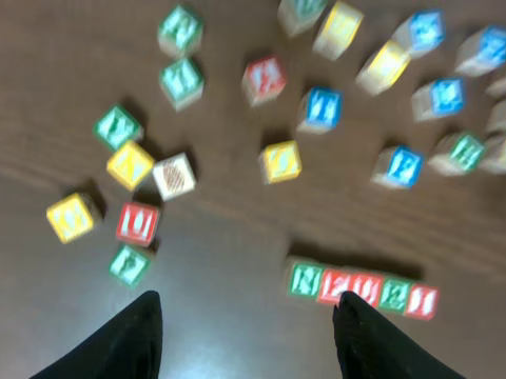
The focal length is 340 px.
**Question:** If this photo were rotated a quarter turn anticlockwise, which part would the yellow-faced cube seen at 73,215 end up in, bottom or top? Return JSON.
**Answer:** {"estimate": "bottom"}

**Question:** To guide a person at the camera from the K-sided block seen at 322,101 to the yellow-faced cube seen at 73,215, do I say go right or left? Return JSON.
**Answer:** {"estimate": "left"}

